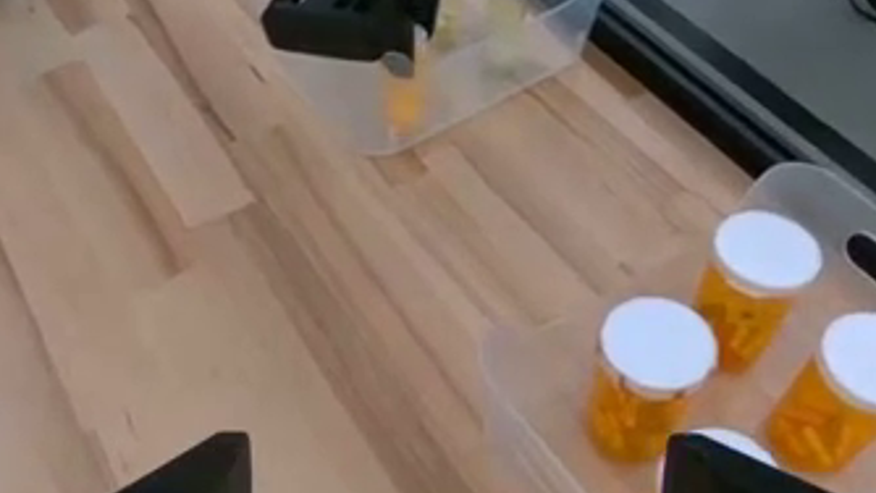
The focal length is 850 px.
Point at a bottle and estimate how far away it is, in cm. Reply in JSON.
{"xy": [869, 378], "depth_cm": 33.2}
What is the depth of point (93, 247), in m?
0.47
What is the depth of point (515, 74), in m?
0.52
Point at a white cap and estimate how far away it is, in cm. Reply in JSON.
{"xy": [659, 344], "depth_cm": 33.6}
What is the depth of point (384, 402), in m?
0.41
